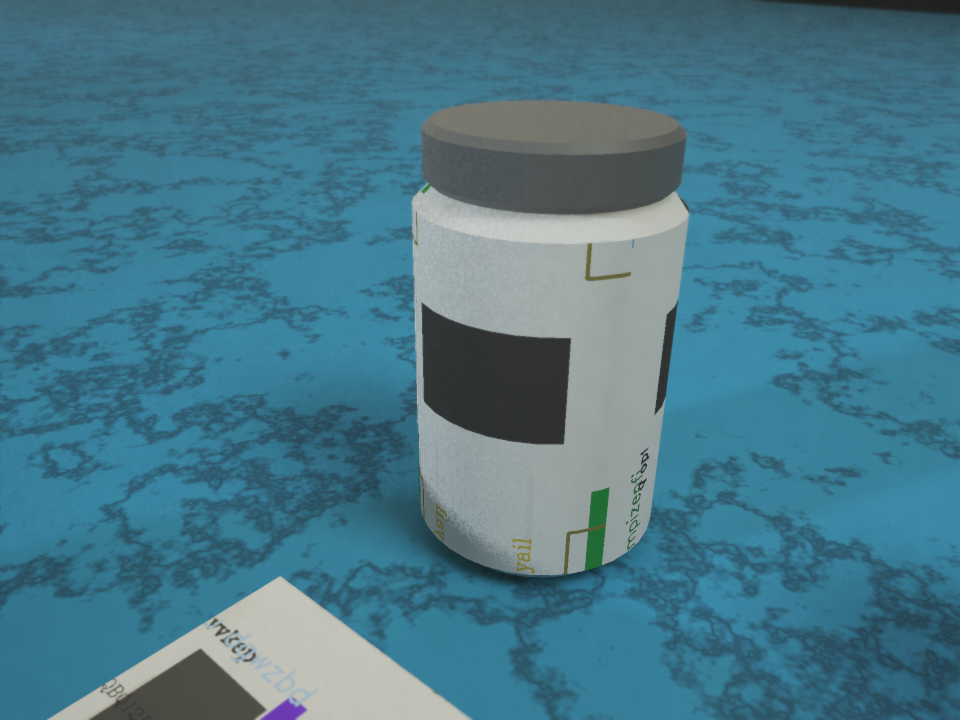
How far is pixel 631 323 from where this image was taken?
0.597 feet

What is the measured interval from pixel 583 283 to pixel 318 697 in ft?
0.32

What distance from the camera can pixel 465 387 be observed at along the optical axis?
191mm

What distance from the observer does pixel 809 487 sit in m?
0.26

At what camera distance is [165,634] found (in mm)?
196

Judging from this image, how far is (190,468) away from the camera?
10.28 inches

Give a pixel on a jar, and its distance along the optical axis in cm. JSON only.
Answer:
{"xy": [544, 327], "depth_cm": 17.7}

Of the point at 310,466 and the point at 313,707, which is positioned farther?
the point at 310,466

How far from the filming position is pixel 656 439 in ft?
0.69

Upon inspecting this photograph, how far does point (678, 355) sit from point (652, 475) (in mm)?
135

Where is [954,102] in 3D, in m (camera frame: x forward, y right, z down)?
(1.023, 0.607, -0.330)

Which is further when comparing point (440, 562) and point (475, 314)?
point (440, 562)

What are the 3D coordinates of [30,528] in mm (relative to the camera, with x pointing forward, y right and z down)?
(232, -131, 49)

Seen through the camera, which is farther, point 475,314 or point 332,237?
point 332,237

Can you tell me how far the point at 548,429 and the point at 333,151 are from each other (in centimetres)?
57.9

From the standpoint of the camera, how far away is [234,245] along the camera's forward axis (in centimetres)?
46.9

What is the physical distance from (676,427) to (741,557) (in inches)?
2.78

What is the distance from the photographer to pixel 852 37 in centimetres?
203.2
